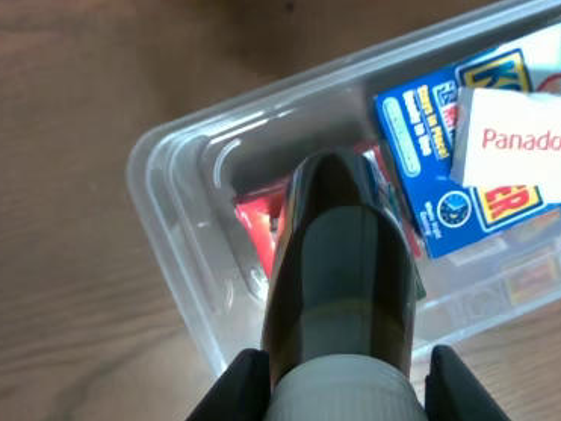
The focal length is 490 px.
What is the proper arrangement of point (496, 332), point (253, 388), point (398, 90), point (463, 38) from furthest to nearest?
point (496, 332)
point (463, 38)
point (398, 90)
point (253, 388)

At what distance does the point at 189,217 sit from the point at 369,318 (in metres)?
0.219

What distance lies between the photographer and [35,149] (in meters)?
0.291

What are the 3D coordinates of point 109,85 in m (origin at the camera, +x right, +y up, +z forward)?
(-0.095, 0.071, 0.287)

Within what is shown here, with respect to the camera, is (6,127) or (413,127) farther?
(6,127)

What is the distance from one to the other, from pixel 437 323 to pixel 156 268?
0.587 ft

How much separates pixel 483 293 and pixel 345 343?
0.250 m

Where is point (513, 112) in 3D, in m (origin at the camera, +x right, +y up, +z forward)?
(0.118, 0.049, 0.236)

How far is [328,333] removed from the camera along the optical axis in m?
0.089

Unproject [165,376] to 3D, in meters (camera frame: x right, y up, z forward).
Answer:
(-0.070, -0.103, 0.315)

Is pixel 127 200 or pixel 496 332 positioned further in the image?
pixel 496 332

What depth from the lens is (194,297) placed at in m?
0.307

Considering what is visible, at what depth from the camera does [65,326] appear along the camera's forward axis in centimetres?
30.8

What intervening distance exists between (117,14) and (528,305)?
1.009 ft

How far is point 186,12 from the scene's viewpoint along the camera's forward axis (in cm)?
28.1

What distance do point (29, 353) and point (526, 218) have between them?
1.007 feet

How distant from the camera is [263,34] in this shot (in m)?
0.284

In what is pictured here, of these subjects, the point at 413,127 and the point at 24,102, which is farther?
the point at 24,102

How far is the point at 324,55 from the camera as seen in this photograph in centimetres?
28.7

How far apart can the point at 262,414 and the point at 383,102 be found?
206mm

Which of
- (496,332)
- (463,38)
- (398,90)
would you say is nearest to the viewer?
(398,90)

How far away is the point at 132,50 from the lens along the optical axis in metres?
0.284

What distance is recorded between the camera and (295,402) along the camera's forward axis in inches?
3.02
